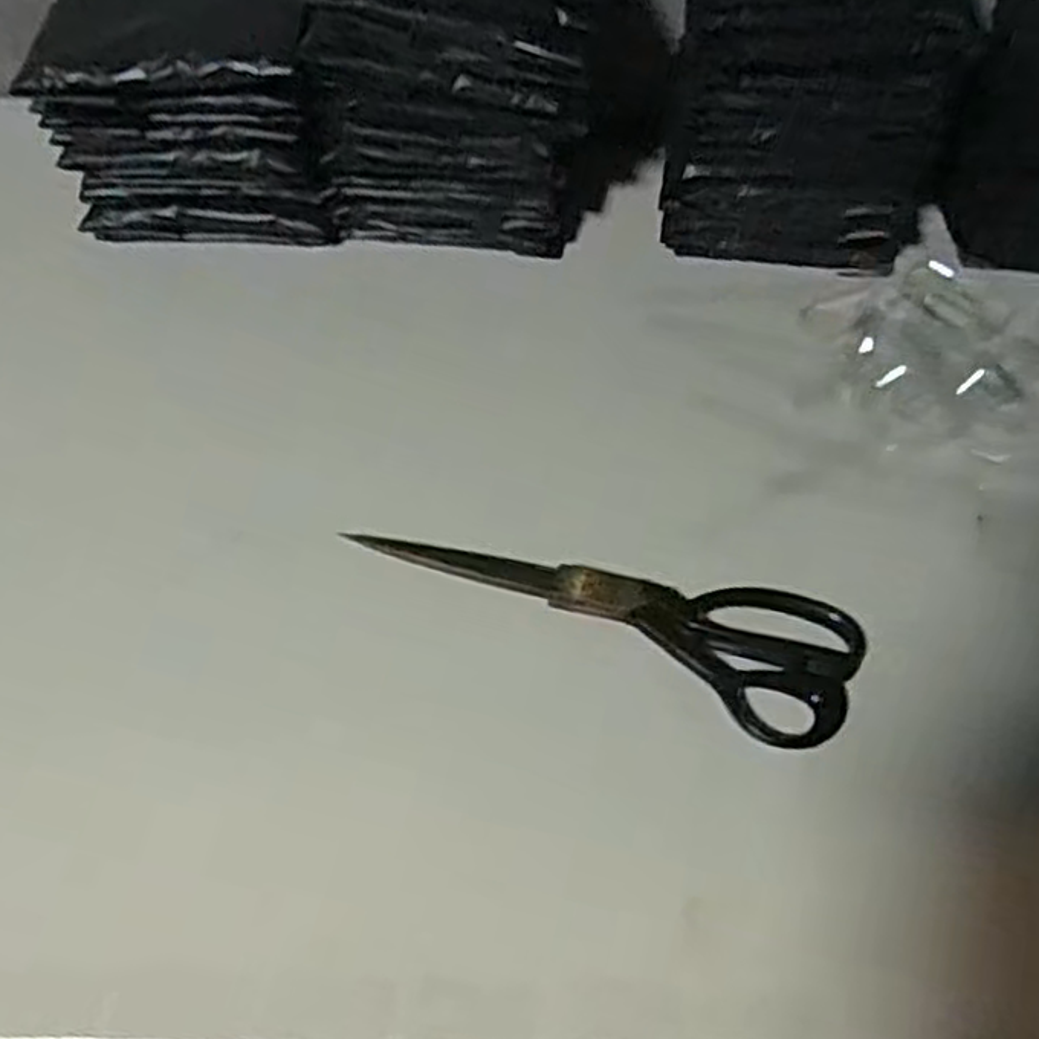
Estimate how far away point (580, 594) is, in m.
0.498
